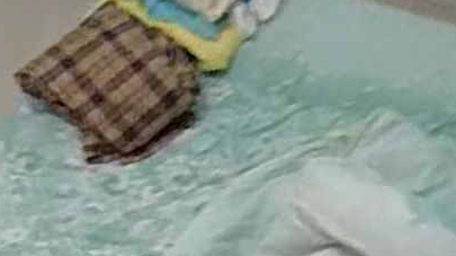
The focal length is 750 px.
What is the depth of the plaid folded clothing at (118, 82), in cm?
125.6
